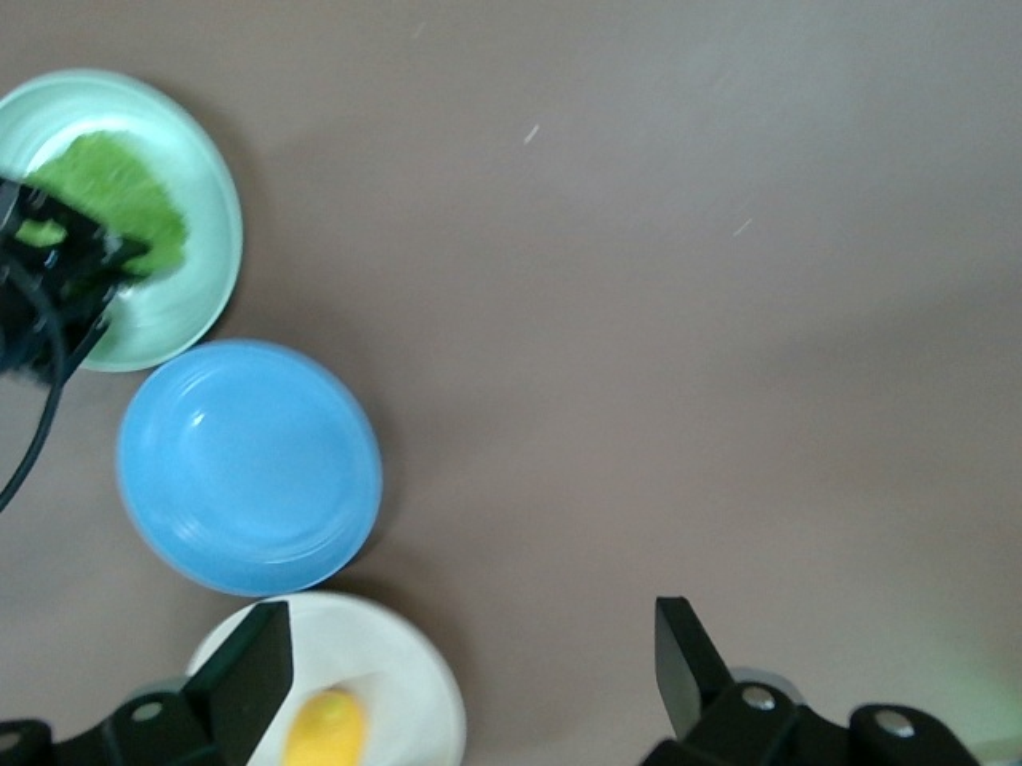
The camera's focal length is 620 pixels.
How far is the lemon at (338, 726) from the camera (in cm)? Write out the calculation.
Real size ≈ 5.7 cm
Endpoints: (291, 726), (366, 726)
Size in pixels = 366 − 291 = 75 px
Depth = focal length × real size ÷ size in pixels = 620 × 5.7 ÷ 75 = 47.1 cm
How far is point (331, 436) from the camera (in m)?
0.460
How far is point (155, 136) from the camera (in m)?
0.420
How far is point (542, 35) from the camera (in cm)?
40.8
